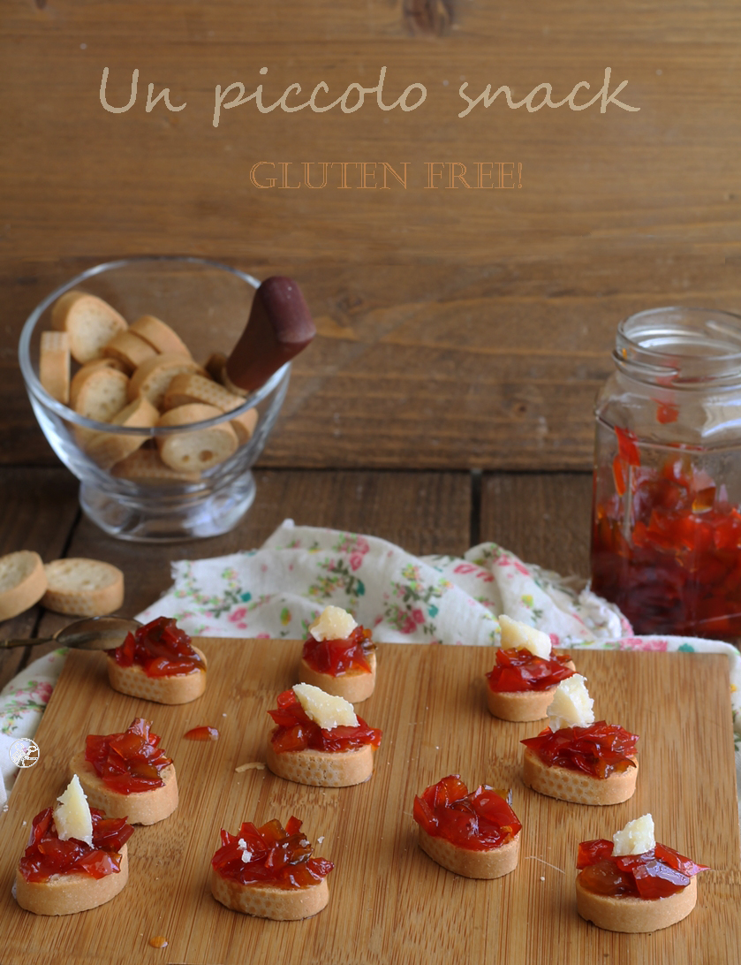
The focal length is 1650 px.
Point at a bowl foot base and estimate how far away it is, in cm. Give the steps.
Location: (169, 512)
Endpoints: (87, 516), (248, 509)
Span in pixels = sqrt((248 - 87)^2 + (516 - 509)^2) = 161 px
True span ≈ 7.1 cm
Depth = focal length * true span / span in pixels = 1650 * 7.1 / 161 = 72.8 cm
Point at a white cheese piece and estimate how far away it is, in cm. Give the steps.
Location: (73, 814)
Endpoints: (72, 775), (77, 839)
Span in pixels = sqrt((77 - 72)^2 + (839 - 775)^2) = 64 px
True span ≈ 2.0 cm
Depth = focal length * true span / span in pixels = 1650 * 2.0 / 64 = 51.6 cm
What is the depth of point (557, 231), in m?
0.73
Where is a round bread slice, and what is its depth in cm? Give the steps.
Location: (635, 909)
Endpoints: (577, 910), (694, 906)
Span in pixels = sqrt((694 - 577)^2 + (910 - 906)^2) = 117 px
True span ≈ 3.5 cm
Depth = focal length * true span / span in pixels = 1650 * 3.5 / 117 = 49.4 cm
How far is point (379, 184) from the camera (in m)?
0.72
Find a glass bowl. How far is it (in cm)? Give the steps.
Location: (144, 472)
Endpoints: (159, 539), (161, 258)
Span in pixels = sqrt((161 - 159)^2 + (539 - 258)^2) = 281 px
True span ≈ 12.5 cm
Depth = focal length * true span / span in pixels = 1650 * 12.5 / 281 = 73.4 cm
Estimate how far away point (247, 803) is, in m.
0.54
